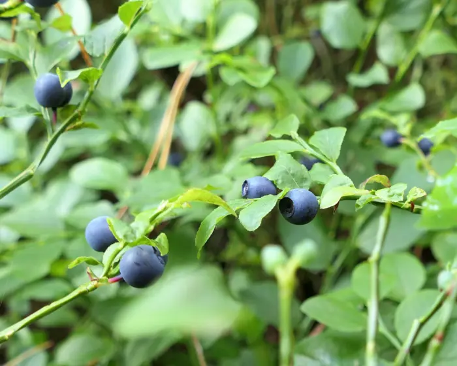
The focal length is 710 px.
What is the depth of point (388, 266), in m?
0.190
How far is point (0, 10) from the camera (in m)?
0.152
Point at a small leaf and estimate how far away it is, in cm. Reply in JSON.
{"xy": [270, 148], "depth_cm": 15.4}
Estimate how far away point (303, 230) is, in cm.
23.1
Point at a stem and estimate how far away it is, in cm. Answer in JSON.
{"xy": [418, 329], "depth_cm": 14.4}
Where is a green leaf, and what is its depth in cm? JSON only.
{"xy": [335, 313], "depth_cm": 17.3}
